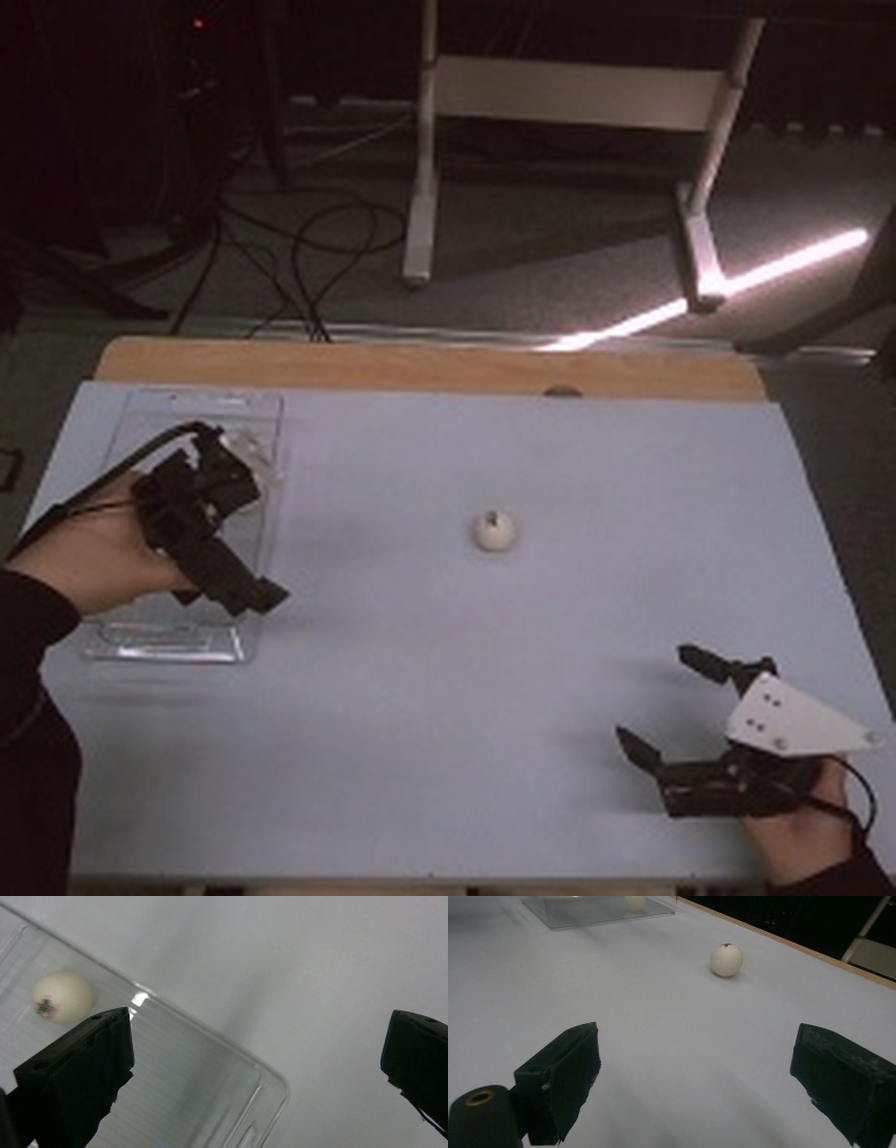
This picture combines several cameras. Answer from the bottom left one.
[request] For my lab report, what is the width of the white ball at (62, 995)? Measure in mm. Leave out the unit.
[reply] 52
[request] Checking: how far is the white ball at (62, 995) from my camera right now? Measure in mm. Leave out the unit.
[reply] 215
